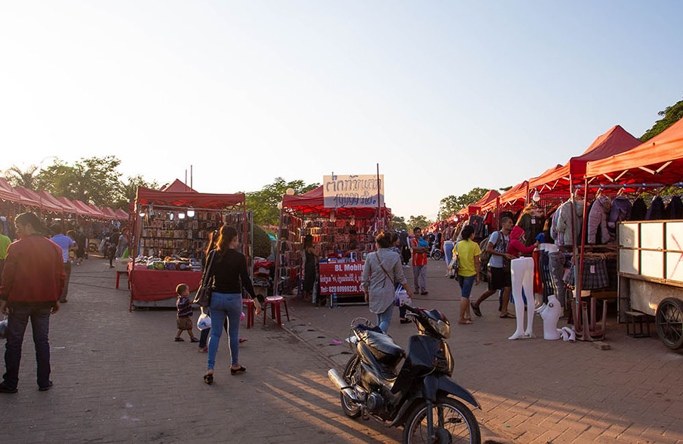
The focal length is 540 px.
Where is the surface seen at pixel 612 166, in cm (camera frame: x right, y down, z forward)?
(359, -72, 729)

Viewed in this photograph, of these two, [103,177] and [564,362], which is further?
[103,177]

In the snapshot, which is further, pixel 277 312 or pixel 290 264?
pixel 290 264

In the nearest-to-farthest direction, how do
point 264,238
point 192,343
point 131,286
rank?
point 192,343, point 131,286, point 264,238

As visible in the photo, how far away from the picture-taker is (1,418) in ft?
16.1

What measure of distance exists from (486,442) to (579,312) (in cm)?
493

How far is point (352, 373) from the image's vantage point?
17.1 feet

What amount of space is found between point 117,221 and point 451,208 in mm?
42072

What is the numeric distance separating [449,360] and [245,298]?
24.1ft

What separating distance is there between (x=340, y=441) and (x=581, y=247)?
219 inches

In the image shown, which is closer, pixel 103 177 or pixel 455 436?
pixel 455 436

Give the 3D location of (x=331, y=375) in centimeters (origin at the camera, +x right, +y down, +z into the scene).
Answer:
(-10, 154, 533)

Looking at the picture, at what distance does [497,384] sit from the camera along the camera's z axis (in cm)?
620

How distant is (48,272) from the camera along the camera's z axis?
5.82 m

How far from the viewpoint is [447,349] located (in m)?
4.33

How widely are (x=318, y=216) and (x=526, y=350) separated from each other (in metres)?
10.1

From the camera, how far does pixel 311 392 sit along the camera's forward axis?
6.04 meters

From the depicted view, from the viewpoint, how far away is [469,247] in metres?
10.4

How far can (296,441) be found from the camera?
453 centimetres

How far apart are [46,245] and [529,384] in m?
5.63

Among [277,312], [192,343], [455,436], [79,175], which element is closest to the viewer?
[455,436]

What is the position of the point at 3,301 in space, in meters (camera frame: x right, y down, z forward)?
(-3.59, 0.85, 5.72)

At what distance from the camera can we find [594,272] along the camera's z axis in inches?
332
